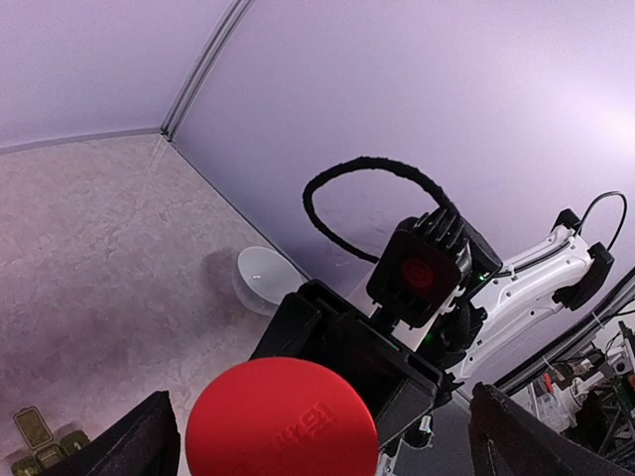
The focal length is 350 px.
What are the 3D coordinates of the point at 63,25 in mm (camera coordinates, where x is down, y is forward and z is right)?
(-333, 373, -398)

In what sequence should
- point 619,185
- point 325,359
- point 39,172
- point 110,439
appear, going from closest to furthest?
point 110,439
point 325,359
point 39,172
point 619,185

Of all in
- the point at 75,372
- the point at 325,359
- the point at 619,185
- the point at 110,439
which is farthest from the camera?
the point at 619,185

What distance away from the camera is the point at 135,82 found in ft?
2.00

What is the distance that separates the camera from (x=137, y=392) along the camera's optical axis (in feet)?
1.09

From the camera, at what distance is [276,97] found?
2.318ft

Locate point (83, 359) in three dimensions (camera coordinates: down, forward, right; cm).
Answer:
(13.5, 31.5, -26.2)

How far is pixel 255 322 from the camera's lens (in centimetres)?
53.0

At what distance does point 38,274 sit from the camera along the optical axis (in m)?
0.34

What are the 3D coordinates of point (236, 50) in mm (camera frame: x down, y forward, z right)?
(-430, 707, -187)

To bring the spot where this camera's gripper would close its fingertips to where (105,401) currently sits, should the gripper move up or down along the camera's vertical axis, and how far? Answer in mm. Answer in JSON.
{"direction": "down", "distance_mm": 124}

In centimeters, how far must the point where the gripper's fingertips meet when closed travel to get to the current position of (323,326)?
9.4

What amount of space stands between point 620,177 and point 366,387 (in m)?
0.67

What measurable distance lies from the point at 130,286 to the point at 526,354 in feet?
2.55

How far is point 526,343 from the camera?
0.65 metres

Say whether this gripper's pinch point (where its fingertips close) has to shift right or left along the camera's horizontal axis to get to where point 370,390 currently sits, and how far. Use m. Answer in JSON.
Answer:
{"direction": "right", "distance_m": 0.026}

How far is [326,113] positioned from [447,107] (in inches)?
9.44

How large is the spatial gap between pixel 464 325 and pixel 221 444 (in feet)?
0.77

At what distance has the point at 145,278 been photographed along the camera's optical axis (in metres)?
0.46

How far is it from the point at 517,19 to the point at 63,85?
826 millimetres

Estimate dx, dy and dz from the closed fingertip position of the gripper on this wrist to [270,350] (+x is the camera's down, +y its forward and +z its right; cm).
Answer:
(0.4, 7.0, -2.5)

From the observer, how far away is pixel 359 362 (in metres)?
0.18

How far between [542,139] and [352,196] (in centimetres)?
39.5

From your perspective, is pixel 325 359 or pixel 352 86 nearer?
pixel 325 359

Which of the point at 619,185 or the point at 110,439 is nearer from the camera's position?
the point at 110,439

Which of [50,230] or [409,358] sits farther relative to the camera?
[50,230]

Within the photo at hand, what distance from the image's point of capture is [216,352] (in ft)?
1.46
